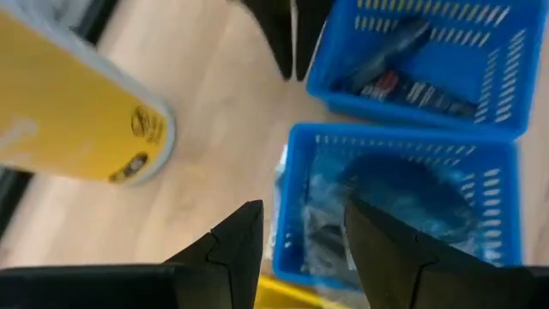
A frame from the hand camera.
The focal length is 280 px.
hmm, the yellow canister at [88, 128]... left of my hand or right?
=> For the yellow canister at [88, 128], it's left.
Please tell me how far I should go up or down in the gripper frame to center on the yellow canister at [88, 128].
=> Move 9 mm up.
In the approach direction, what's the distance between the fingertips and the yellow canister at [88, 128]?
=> That'd be 90 mm.
